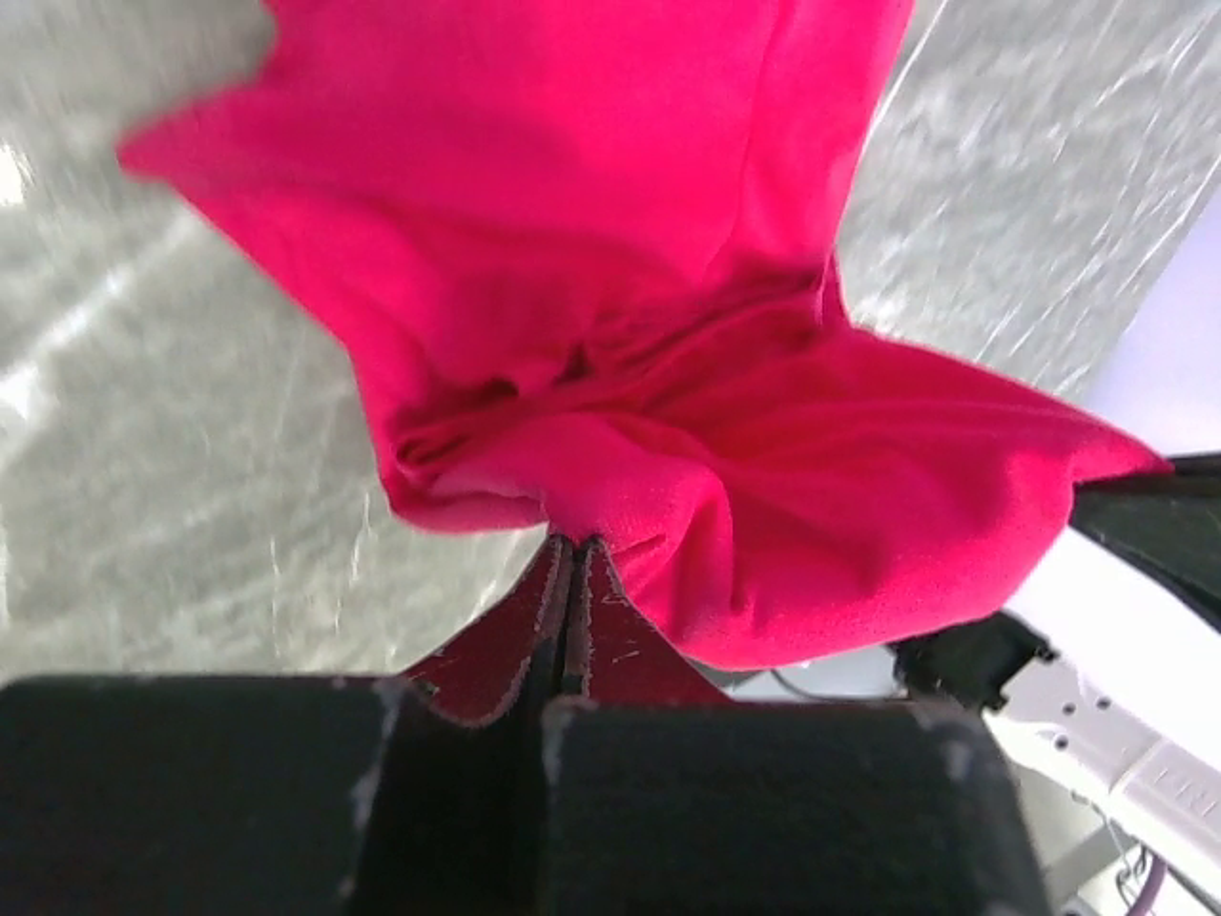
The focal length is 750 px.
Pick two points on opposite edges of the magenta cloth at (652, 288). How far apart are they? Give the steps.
Real size ~ 20.6 cm
Endpoints: (388, 495), (869, 119)
Size in the image = sqrt((869 - 388)**2 + (495 - 119)**2) = 611 px
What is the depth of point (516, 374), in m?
0.236
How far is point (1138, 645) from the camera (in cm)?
71.1
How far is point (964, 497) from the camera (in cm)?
17.5
